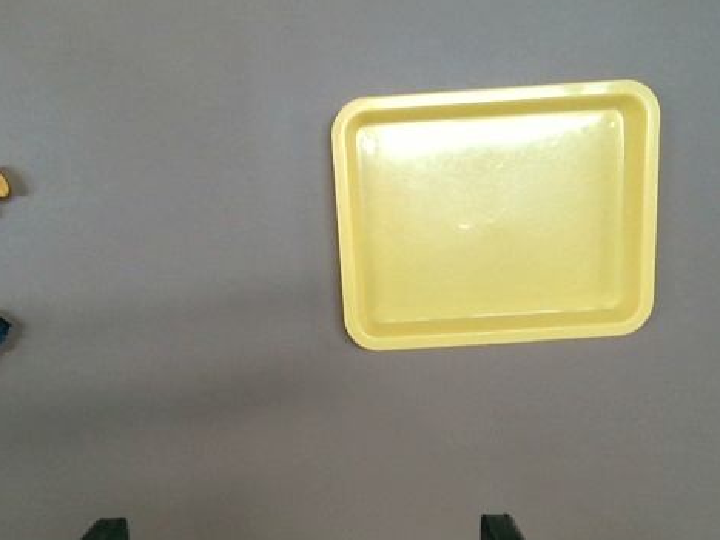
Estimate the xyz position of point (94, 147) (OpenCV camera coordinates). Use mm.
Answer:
(-285, -131, 641)

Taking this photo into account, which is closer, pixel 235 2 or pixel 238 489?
pixel 235 2

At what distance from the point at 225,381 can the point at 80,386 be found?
0.171m

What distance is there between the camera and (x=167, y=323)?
0.668 metres

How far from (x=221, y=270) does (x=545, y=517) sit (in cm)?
48.3

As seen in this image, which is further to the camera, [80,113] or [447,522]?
[447,522]

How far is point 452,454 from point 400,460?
0.062 metres

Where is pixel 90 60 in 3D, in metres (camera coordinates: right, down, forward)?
(-0.283, -0.218, 0.630)

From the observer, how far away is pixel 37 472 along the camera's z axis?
0.692 meters

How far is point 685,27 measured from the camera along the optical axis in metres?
0.629

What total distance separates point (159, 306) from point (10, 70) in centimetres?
29.1

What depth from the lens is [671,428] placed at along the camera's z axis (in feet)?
2.262

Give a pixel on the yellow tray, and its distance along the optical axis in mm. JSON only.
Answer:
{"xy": [497, 215], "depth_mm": 656}

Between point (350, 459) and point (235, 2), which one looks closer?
point (235, 2)

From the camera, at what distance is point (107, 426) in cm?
68.4

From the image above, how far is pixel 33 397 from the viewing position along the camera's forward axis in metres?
0.679

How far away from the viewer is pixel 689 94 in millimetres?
638

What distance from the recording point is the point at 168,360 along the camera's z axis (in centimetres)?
67.4
